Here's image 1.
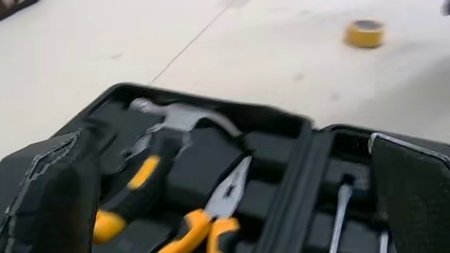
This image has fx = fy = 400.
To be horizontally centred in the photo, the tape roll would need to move left.
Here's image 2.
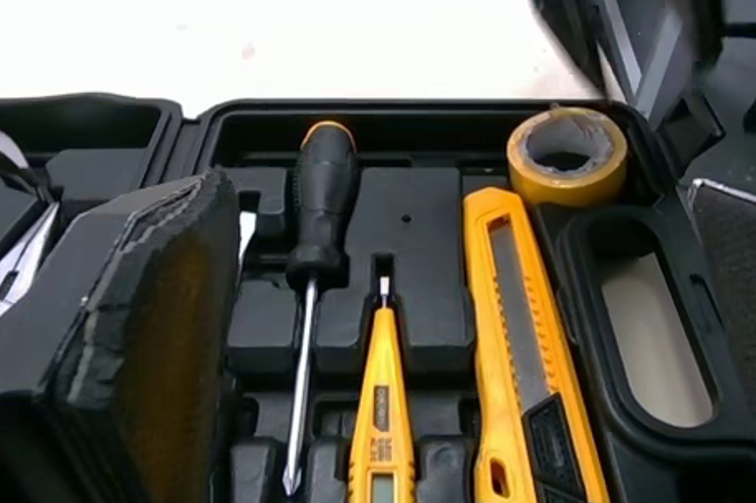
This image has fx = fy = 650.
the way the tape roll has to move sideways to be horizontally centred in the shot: left.
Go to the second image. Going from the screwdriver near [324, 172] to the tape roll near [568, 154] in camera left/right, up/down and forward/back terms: 10 cm right, 1 cm up and 1 cm forward.
